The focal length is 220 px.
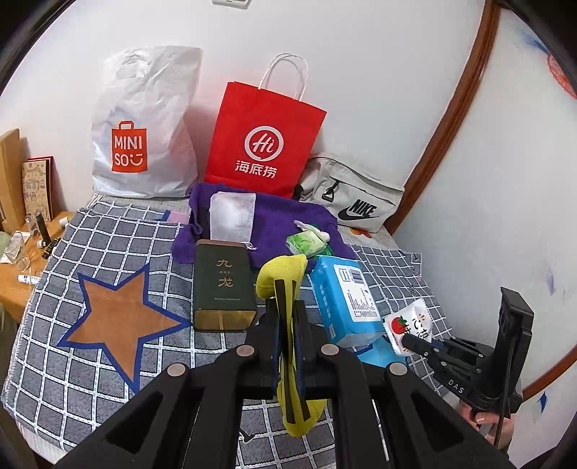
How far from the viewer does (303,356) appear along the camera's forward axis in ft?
0.234

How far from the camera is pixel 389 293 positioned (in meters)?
0.466

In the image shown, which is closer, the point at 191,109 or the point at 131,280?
the point at 131,280

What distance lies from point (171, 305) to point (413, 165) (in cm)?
88.1

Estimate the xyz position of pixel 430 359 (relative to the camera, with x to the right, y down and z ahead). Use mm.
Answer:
(159, 119, 184)

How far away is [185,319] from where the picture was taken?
27.1 cm

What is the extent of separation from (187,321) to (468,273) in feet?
2.531

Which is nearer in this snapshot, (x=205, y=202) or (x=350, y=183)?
(x=205, y=202)

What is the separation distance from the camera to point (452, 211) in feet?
1.984

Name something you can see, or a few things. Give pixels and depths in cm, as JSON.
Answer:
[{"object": "Miniso bag", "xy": [144, 137], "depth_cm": 29.4}, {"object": "dark green tin box", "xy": [222, 285], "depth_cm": 26.5}, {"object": "white pouch", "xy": [233, 217], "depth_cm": 39.6}, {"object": "purple towel", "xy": [274, 217], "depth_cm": 52.8}]

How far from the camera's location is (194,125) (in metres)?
0.464

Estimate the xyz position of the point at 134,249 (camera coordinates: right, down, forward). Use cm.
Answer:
(-25.7, -0.3, 31.6)

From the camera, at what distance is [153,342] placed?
0.752 feet

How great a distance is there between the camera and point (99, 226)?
0.305m

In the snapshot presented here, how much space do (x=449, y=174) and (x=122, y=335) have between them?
38.37 inches

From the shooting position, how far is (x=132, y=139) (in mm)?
287

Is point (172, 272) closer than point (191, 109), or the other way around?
point (172, 272)

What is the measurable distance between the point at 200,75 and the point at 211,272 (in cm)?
47.0
